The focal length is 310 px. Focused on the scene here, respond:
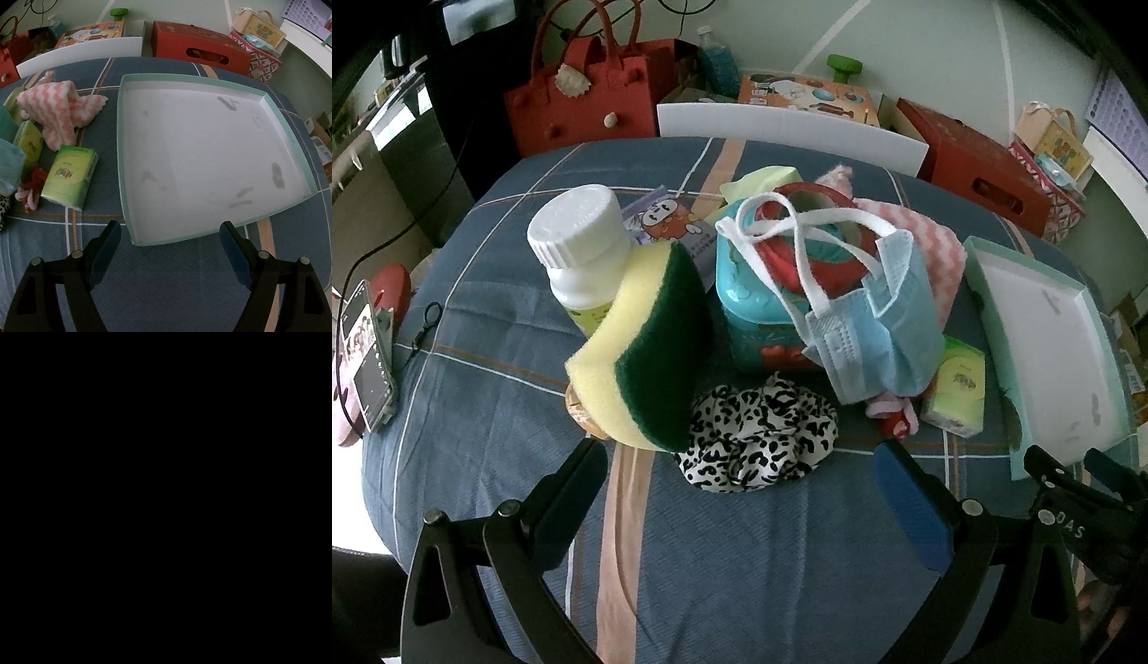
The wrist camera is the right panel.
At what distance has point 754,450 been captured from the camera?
15.3 centimetres

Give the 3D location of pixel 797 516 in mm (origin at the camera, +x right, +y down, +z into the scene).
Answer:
(34, 94, 160)

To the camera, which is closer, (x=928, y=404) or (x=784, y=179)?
(x=928, y=404)

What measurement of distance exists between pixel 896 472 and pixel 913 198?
14.29 inches

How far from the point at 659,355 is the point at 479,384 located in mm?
181

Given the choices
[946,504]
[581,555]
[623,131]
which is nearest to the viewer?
[946,504]

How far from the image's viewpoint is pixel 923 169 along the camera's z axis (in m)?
0.422

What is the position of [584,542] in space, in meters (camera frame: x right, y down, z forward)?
(-0.092, 0.115, 0.146)

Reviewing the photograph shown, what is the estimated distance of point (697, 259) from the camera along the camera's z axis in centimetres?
22.4

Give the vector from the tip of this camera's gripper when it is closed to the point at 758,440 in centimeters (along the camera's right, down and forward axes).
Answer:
(1.0, 1.0, 2.3)

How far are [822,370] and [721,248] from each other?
0.336 ft

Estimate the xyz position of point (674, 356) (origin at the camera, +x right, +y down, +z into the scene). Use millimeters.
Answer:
(-30, 2, 146)

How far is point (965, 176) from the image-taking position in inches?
15.01

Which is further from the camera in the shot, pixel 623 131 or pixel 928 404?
pixel 623 131

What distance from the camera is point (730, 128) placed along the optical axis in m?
0.372

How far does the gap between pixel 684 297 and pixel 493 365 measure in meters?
0.176

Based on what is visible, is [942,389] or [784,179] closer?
[942,389]

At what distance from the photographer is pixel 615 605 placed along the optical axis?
12.9 centimetres

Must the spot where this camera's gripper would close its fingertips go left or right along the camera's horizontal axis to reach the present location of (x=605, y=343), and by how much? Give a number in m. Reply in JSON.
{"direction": "left", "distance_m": 0.053}

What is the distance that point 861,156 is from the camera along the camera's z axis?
0.371 meters

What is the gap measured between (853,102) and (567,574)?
695mm

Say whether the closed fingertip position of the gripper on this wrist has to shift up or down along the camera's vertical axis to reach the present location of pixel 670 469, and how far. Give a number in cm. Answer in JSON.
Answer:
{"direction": "down", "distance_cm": 3.4}

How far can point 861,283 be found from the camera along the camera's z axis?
0.119m

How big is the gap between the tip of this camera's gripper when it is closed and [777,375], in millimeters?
49

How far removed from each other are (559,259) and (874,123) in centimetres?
51.2

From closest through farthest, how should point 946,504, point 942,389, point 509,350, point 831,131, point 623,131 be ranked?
point 946,504 < point 942,389 < point 509,350 < point 831,131 < point 623,131

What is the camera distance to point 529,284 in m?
0.226
